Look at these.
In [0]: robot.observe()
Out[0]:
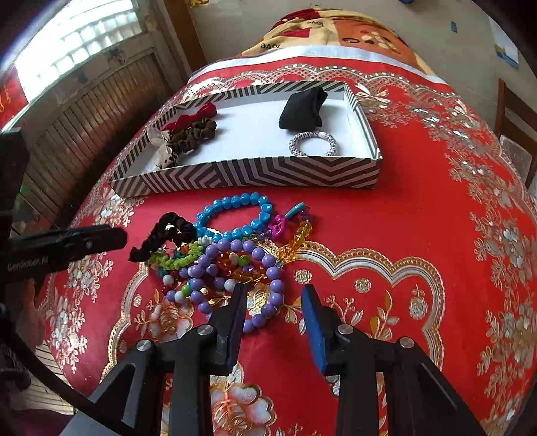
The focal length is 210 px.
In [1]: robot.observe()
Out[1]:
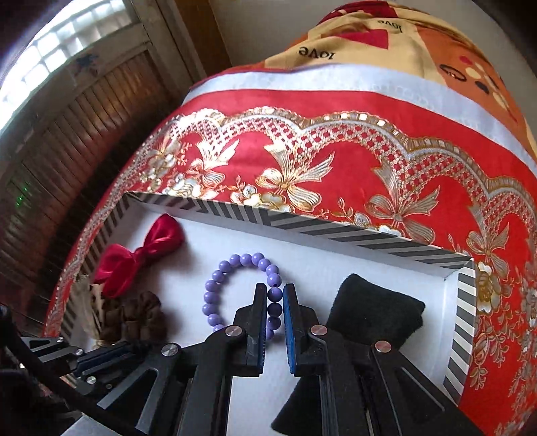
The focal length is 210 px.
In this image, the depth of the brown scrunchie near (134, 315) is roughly 13 centimetres.
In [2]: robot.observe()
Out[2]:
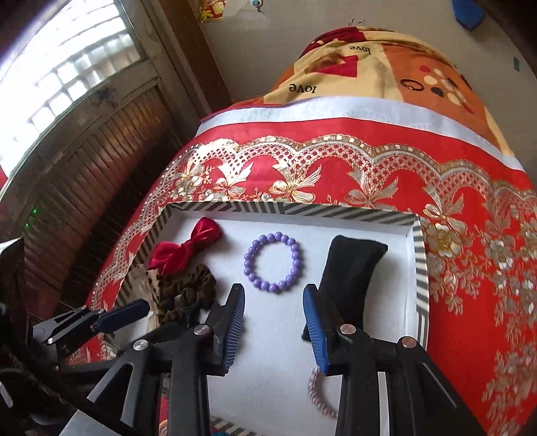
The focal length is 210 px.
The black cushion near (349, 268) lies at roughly 16 centimetres from the camera.
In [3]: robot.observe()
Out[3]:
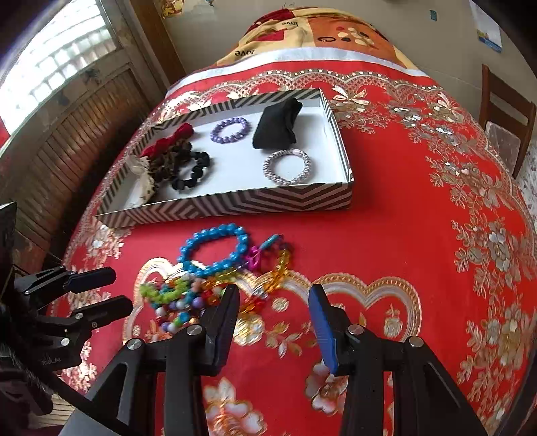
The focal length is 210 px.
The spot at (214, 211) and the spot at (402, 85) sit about 45 centimetres from each other.
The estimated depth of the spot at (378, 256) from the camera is 16 centimetres.
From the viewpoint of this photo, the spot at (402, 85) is 28 centimetres away.
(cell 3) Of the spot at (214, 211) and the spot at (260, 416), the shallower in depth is the spot at (260, 416).
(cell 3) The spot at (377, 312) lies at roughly 14 centimetres from the camera.
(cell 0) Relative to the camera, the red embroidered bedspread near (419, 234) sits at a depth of 14 centimetres.
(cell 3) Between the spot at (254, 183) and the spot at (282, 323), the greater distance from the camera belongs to the spot at (254, 183).
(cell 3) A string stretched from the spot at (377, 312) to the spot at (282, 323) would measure 7 centimetres.
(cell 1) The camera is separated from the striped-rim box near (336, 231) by 13 centimetres.
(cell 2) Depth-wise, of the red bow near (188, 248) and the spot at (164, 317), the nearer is the spot at (164, 317).
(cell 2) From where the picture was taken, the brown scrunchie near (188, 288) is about 21 centimetres away.
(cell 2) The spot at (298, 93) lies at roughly 32 centimetres from the camera.
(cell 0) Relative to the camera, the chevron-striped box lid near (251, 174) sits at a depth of 18 centimetres.
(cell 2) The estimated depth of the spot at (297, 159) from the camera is 28 centimetres.
